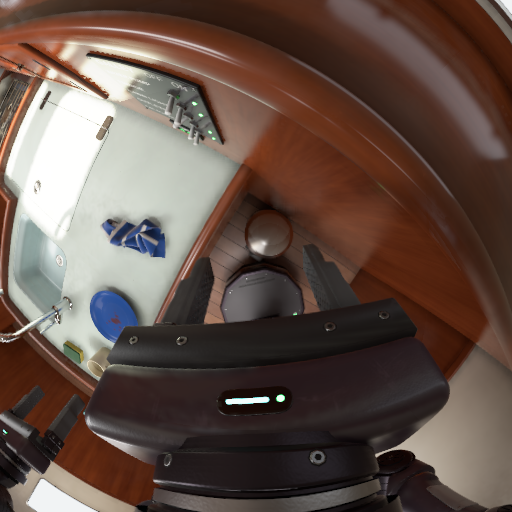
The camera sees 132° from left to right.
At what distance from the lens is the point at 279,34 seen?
0.10m

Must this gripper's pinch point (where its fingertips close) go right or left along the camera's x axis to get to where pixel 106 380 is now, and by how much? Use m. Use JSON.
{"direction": "left", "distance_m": 0.050}

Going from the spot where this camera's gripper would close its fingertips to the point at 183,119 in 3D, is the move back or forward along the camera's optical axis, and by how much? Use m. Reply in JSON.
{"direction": "forward", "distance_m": 0.114}

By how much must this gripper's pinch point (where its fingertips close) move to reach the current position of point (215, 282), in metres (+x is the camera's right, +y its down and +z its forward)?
(-0.287, 0.182, 1.374)

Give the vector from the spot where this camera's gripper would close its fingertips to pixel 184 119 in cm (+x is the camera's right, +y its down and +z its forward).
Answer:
(-10.9, -21.1, 11.5)

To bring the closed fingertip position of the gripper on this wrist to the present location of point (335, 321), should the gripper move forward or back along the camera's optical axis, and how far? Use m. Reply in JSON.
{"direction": "back", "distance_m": 0.094}

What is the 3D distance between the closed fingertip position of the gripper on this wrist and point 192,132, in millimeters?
279

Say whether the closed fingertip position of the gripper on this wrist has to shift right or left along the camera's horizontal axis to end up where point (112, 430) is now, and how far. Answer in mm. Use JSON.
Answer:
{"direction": "left", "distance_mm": 41}

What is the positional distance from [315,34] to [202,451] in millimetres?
223

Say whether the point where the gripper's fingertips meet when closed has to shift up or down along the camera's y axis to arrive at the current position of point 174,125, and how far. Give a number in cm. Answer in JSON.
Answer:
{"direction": "up", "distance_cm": 20.2}

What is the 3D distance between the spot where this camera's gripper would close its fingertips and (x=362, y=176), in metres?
0.12

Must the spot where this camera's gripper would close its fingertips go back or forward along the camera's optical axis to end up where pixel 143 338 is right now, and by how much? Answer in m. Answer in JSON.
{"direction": "back", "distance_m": 0.092}

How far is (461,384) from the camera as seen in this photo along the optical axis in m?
0.45

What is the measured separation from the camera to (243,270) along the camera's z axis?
1.34 metres

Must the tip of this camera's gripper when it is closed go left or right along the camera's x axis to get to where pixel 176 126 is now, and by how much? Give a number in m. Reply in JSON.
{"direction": "left", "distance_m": 0.121}

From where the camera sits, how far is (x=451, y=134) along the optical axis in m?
0.12

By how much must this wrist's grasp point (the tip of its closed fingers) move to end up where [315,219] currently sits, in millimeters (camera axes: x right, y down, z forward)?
(188, -121, 518)

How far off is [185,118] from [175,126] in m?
0.02

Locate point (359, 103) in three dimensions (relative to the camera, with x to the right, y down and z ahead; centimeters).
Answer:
(5.5, -8.1, 8.9)

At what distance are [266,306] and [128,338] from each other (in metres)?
1.27
